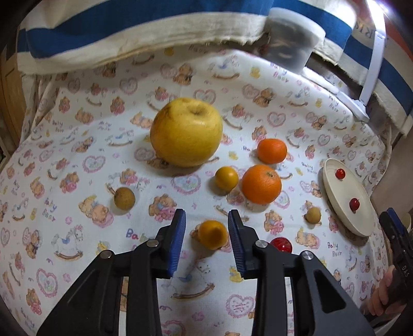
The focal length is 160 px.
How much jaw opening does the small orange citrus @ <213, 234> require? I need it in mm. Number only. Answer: 27
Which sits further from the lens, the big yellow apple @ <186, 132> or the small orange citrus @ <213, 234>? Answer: big yellow apple
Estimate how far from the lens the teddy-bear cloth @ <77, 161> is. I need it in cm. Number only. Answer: 17.3
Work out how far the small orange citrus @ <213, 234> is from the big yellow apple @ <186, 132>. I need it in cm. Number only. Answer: 10.3
